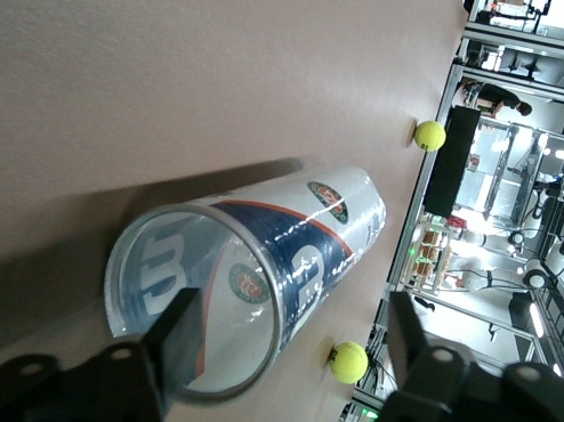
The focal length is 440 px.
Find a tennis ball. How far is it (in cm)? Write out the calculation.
Position in the image: (348, 358)
Endpoints: (332, 369), (367, 355)
Span in the image = sqrt((367 - 332)^2 + (369 - 355)^2) = 38 px
Physical span ≈ 6.5 cm
Distance from the camera = focal length * physical span / span in the image = 440 * 6.5 / 38 = 75.3 cm
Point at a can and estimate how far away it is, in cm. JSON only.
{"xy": [265, 249], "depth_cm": 16.5}
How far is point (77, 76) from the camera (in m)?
0.131
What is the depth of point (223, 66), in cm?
20.3
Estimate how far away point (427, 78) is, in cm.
89.2
